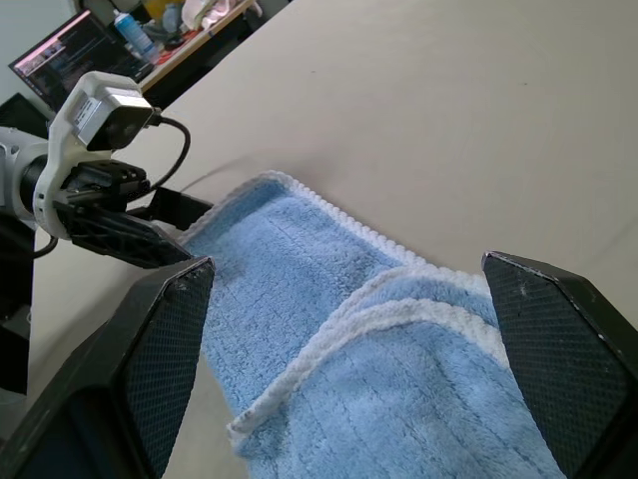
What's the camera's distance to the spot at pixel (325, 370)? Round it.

Close to 0.16 metres.

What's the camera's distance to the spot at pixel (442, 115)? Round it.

Close to 0.25 metres.

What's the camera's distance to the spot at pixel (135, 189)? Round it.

Close to 0.27 metres.

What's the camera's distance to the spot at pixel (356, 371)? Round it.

Close to 0.15 metres.

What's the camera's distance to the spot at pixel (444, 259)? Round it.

Close to 0.18 metres.

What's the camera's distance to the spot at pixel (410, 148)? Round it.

Close to 0.25 metres.

